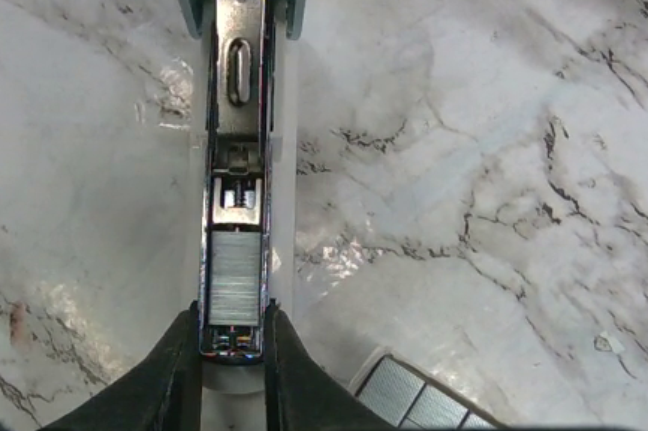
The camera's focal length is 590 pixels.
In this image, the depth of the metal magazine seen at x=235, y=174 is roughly 0.141 meters.
